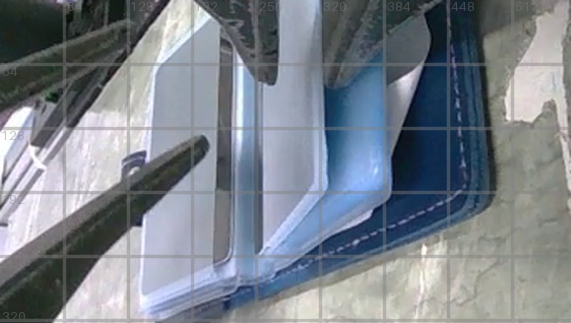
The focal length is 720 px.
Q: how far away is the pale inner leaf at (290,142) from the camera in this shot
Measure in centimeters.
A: 16.7
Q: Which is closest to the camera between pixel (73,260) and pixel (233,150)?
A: pixel (73,260)
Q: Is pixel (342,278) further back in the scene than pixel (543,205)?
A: yes
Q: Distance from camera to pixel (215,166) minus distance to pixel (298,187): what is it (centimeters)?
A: 5.6
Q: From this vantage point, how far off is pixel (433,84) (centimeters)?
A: 14.2
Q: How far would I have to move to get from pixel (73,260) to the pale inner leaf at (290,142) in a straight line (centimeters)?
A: 5.5
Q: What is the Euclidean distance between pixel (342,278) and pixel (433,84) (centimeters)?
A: 5.0
